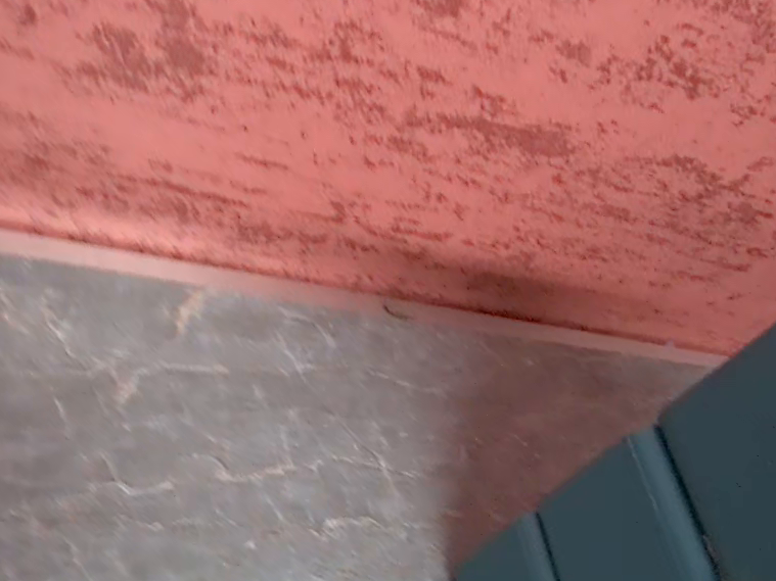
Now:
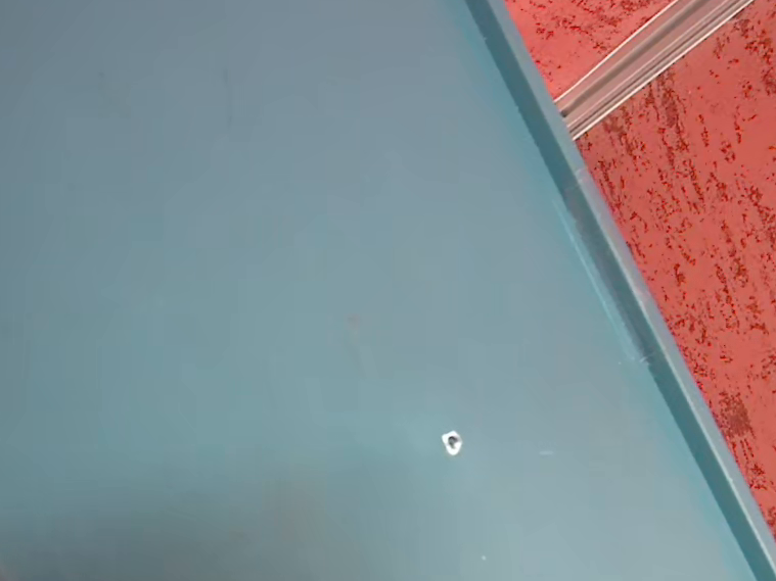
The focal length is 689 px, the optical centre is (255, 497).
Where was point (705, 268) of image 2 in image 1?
out of view
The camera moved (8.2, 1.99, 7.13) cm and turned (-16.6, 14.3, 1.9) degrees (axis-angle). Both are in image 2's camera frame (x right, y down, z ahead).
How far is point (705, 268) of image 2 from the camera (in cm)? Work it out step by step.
Match in image 1: out of view, so can't triangulate
Depth ≈ 65.9 cm
